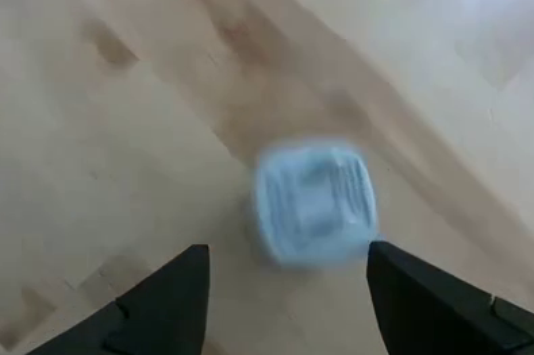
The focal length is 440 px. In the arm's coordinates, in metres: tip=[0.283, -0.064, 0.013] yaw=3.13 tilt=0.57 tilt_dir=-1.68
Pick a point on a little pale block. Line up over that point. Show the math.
Little pale block: at (315, 205)
Spot straight below the gripper: (283, 273)
Offset right in the image ≈ 0.006 m
Offset up in the image ≈ 0.017 m
Image right, in the arm's axes = (cos(yaw), sin(yaw)) = (cos(3.13), sin(3.13)) = (-1.000, 0.012)
Image up, in the arm's axes = (-sin(yaw), cos(yaw)) = (-0.012, -1.000)
Move = offset right × image right + offset up × image up = 0.006 × (-1.000, 0.012) + 0.017 × (-0.012, -1.000) = (-0.006, -0.017) m
Goal = tip + move = (0.283, -0.064) + (-0.006, -0.017) = (0.277, -0.081) m
Length of the move = √((-0.006)² + (-0.017)²) = 0.018 m
Lined up to begin with (within 0.02 m)? 0.018 < 0.02, so yes
